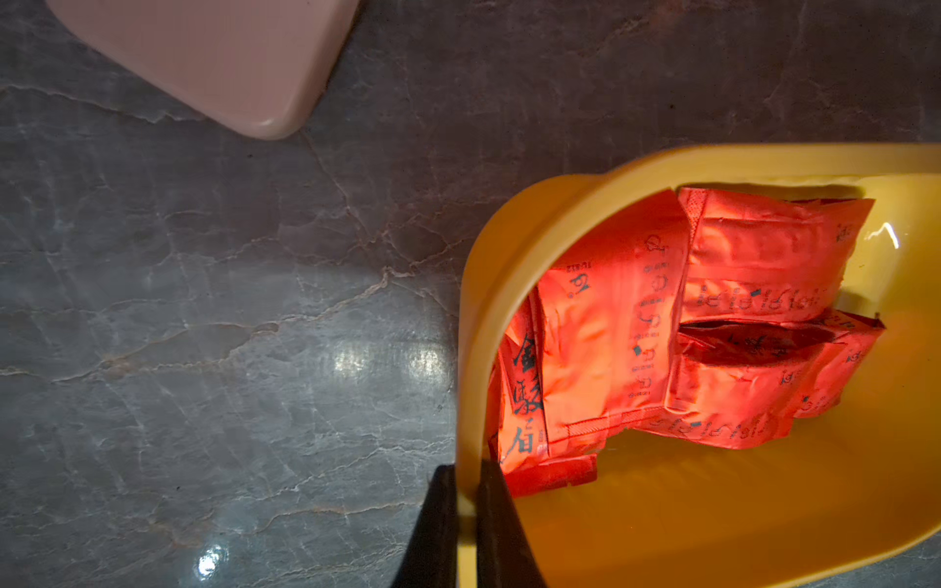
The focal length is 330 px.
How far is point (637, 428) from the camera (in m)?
0.147
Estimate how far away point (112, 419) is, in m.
0.148
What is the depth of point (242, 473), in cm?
16.5
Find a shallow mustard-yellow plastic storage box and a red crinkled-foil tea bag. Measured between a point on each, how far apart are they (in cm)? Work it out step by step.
Shallow mustard-yellow plastic storage box: at (785, 513), depth ≈ 15.7 cm
Red crinkled-foil tea bag: at (769, 250), depth ≈ 13.3 cm
Offset across the image ≈ 11.9 cm
Depth offset = 15.7 - 13.3 = 2.4 cm
Straight-line distance = √(offset across the image² + depth offset²) = √(11.9² + 2.4²) = 12.1 cm
